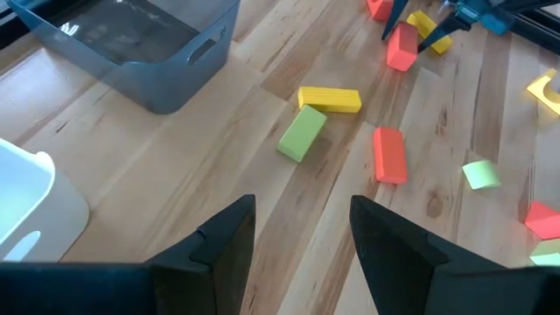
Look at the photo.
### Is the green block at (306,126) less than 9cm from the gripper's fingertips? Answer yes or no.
no

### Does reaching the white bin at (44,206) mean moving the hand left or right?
left

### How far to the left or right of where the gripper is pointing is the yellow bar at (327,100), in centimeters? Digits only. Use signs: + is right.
4.1

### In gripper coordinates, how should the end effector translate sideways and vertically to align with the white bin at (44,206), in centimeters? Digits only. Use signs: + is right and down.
[-14.9, 2.6]

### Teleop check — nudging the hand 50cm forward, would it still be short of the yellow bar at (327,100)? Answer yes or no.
no

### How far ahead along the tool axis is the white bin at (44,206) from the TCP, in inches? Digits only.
1.9

